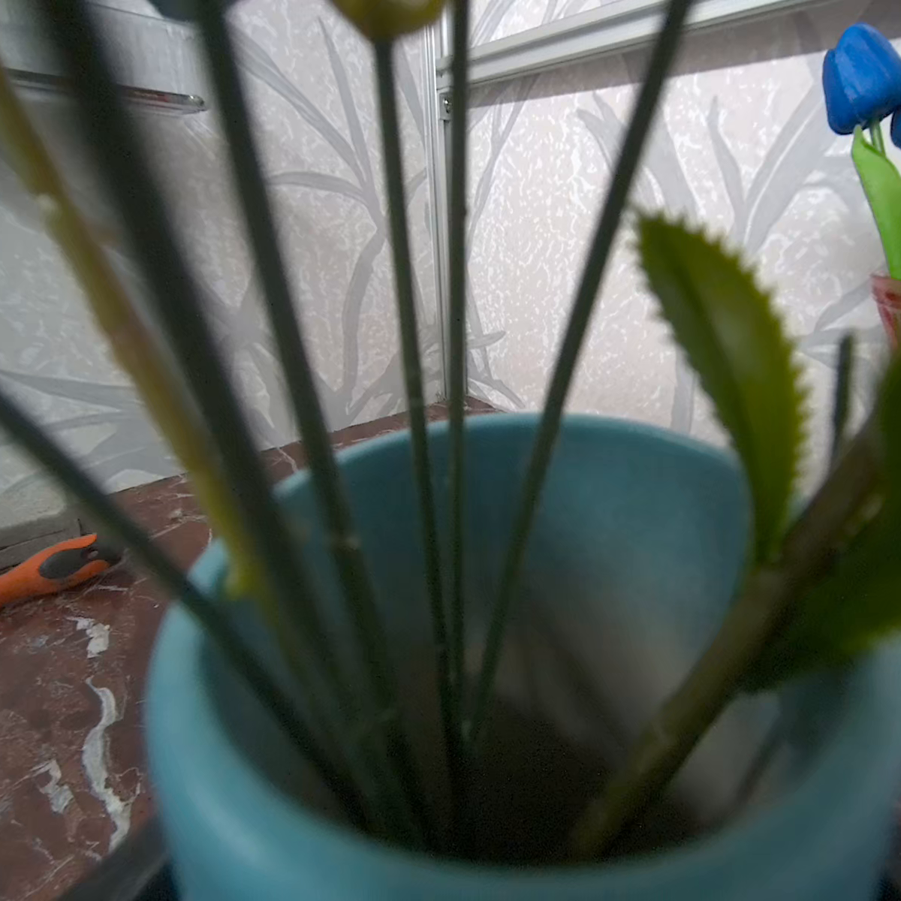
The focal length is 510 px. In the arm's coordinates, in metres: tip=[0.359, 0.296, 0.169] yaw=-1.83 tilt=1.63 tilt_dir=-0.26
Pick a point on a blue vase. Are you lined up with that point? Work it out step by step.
Blue vase: pixel (783, 796)
Spot straight below the gripper: below the picture
Error right in the picture ≈ 0.019 m
Error up in the picture ≈ -0.044 m (as if seen from straight overhead; perspective puts the point's pixel above the landing spot)
Picture right, in the arm's axes = (cos(yaw), sin(yaw)) = (cos(-1.83), sin(-1.83)) = (-0.256, -0.967)
Picture up, in the arm's axes = (-sin(yaw), cos(yaw)) = (0.967, -0.256)
Move = error right × picture right + error up × picture up = 0.019 × (-0.256, -0.967) + (-0.044) × (0.967, -0.256) = (-0.047, -0.007) m
New position = tip + move = (0.359, 0.296) + (-0.047, -0.007) = (0.312, 0.289) m
Length of the move = √((-0.047)² + (-0.007)²) = 0.048 m
Lined up (within 0.02 m)? 0.048 ≥ 0.02, so no
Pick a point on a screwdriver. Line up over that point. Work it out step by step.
Screwdriver: pixel (73, 561)
Spot straight below the gripper: below the picture
Error right in the picture ≈ -0.320 m
Error up in the picture ≈ 0.251 m
Picture right, in the arm's axes = (cos(yaw), sin(yaw)) = (cos(-1.83), sin(-1.83)) = (-0.256, -0.967)
Picture up, in the arm's axes = (-sin(yaw), cos(yaw)) = (0.967, -0.256)
Move = error right × picture right + error up × picture up = -0.320 × (-0.256, -0.967) + 0.251 × (0.967, -0.256) = (0.325, 0.245) m
New position = tip + move = (0.359, 0.296) + (0.325, 0.245) = (0.684, 0.541) m
Length of the move = √(0.325² + 0.245²) = 0.407 m
Lined up before moving (within 0.02 m)? 0.407 ≥ 0.02, so no
